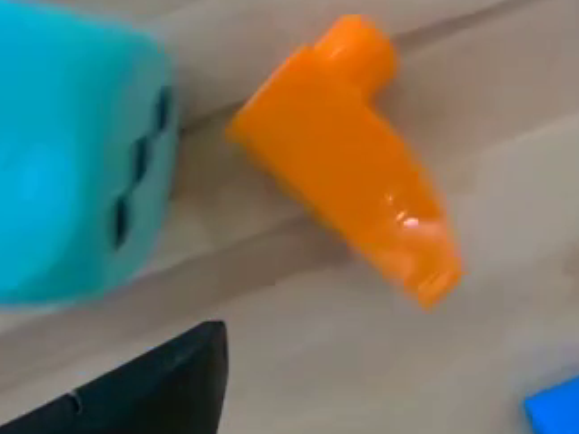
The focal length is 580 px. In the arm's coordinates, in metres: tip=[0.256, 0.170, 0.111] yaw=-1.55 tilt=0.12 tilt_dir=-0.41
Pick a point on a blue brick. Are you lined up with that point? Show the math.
Blue brick: pixel (569, 415)
Spot straight below the gripper: (382, 232)
Offset right in the image: about 0.076 m
Offset up in the image: about -0.081 m
Image right, in the arm's axes = (cos(yaw), sin(yaw)) = (cos(-1.55), sin(-1.55)) = (0.021, -1.000)
Image up, in the arm's axes = (-sin(yaw), cos(yaw)) = (1.000, 0.021)
Move = offset right * image right + offset up * image up = 0.076 * (0.021, -1.000) + (-0.081) * (1.000, 0.021) = (-0.079, -0.078) m
Goal = tip + move = (0.256, 0.170) + (-0.079, -0.078) = (0.177, 0.092) m
Length of the move = sqrt((-0.079)^2 + (-0.078)^2) = 0.111 m
Lined up (within 0.02 m)? 0.111 >= 0.02, so no
